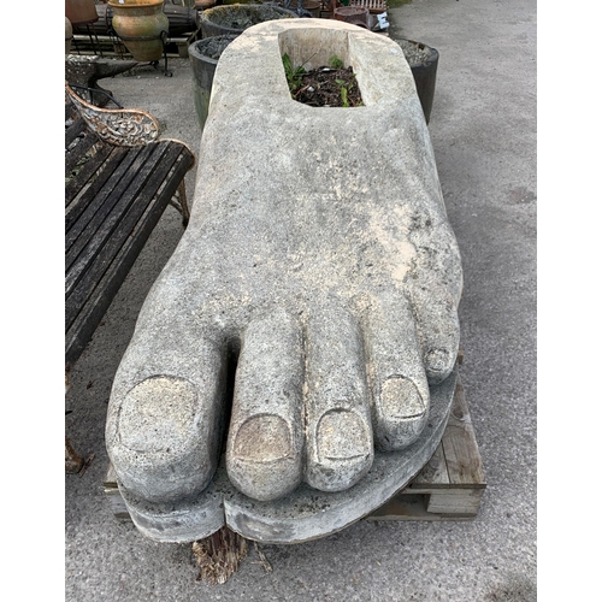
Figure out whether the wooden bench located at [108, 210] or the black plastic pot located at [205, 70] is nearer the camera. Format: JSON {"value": "wooden bench"}
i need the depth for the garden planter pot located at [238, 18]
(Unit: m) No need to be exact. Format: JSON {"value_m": 4.3}
